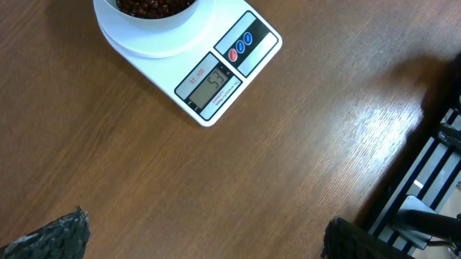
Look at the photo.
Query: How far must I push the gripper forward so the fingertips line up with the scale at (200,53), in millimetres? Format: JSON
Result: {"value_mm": 251}
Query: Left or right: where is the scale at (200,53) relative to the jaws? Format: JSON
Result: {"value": "left"}
